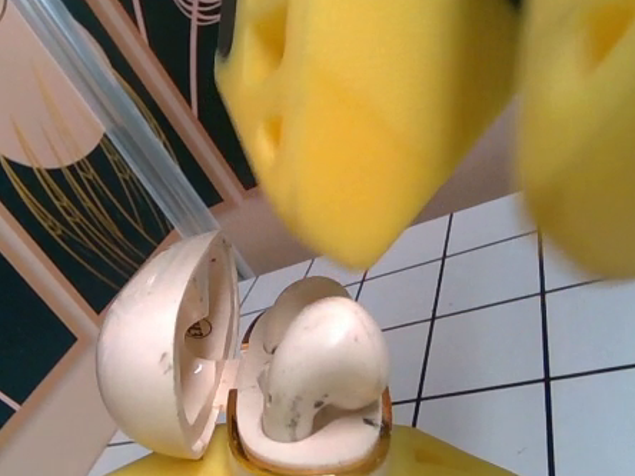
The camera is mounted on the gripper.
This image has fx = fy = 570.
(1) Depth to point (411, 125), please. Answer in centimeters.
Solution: 7.2 centimeters
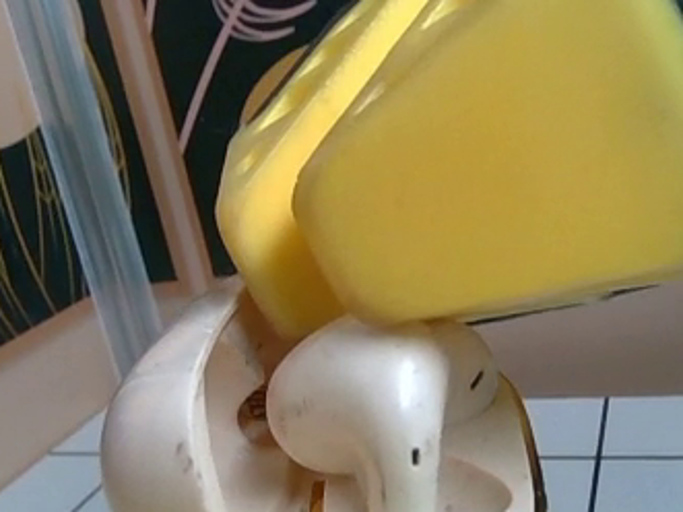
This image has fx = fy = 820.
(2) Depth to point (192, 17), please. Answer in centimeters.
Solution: 75.6 centimeters
